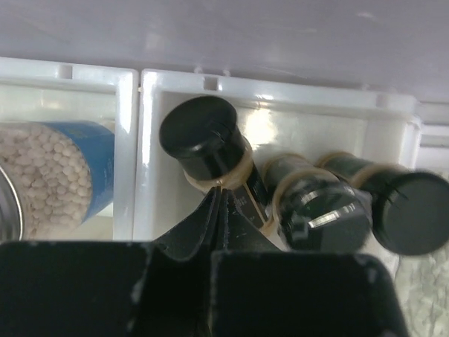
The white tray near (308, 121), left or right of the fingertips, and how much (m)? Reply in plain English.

Probably 0.064 m to the right.

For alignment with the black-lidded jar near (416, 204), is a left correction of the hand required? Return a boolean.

false

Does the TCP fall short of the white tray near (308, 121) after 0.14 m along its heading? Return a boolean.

false

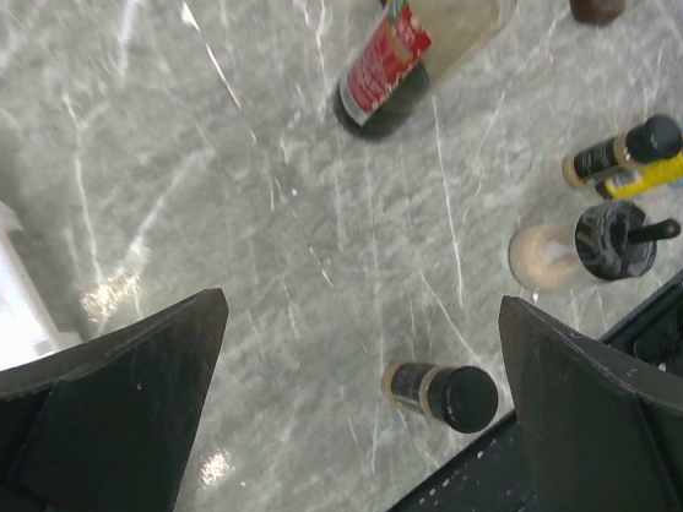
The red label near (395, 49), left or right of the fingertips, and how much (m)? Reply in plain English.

Probably 0.012 m to the right.

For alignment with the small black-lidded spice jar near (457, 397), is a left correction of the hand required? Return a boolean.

false

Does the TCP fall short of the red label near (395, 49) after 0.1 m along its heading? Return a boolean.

true

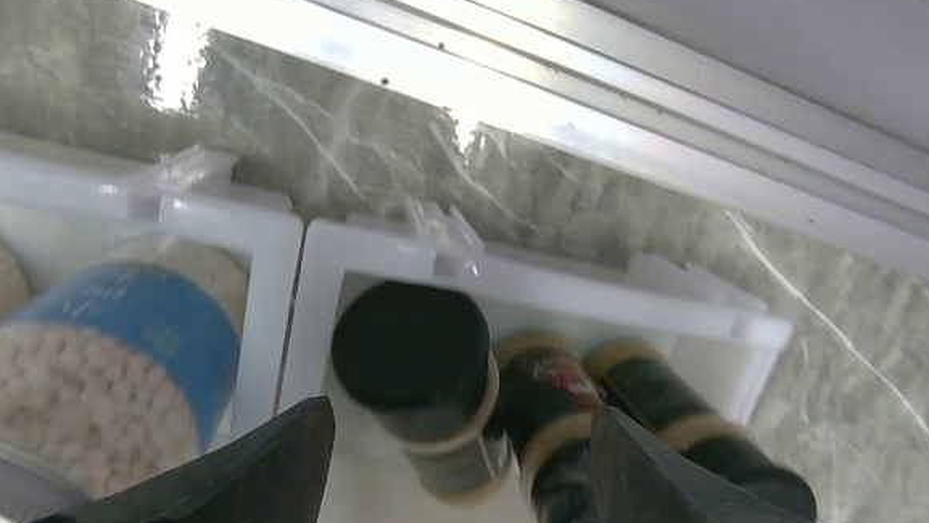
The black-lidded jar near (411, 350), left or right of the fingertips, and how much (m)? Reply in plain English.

Probably 0.015 m to the left.

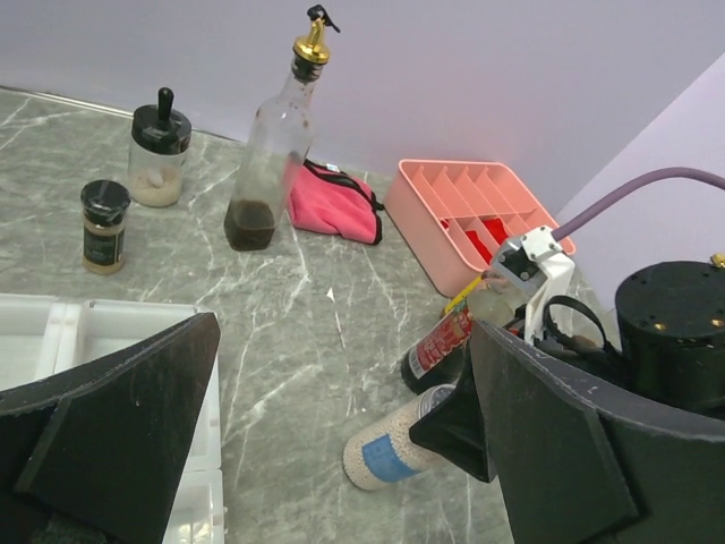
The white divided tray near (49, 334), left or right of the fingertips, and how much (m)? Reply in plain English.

Probably 0.237 m to the left.

